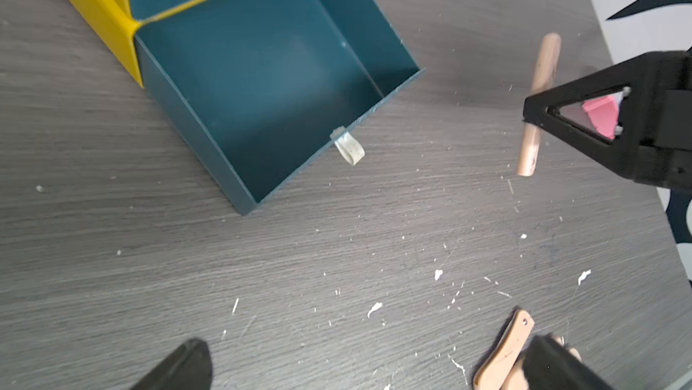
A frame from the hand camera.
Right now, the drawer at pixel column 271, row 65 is 25.9 cm from the gripper tips.
